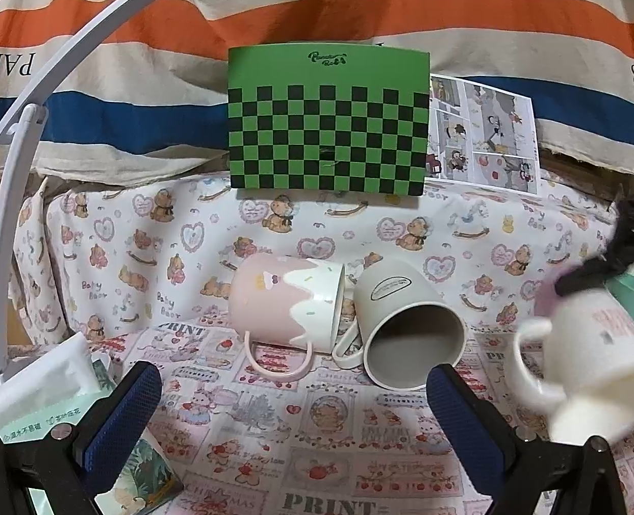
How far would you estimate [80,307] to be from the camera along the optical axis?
316 mm

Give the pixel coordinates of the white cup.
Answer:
[600,367]

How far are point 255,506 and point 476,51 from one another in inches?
21.17

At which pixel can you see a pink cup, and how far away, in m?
[283, 306], 0.243 m

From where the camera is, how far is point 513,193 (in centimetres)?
34.2

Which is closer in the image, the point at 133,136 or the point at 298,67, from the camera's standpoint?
the point at 298,67

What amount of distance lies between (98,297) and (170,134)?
0.748 ft

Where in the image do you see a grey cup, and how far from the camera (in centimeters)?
(406, 326), 28.6 centimeters

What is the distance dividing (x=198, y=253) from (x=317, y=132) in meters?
0.165

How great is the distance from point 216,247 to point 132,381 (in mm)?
228

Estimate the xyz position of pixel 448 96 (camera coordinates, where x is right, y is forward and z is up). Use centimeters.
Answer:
(17.7, 35.3, 21.4)

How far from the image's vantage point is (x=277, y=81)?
0.750ft

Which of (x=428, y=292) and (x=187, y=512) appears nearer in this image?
(x=187, y=512)

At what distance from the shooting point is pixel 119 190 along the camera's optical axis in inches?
11.72

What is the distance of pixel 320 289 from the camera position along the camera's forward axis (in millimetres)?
243

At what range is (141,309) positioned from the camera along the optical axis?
1.129 ft

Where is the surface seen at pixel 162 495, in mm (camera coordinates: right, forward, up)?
(-83, 120, -131)

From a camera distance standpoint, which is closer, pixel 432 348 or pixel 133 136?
pixel 432 348

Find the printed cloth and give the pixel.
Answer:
(319,448)

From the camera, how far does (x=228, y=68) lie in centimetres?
22.4

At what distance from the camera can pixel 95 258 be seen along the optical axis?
1.082 feet
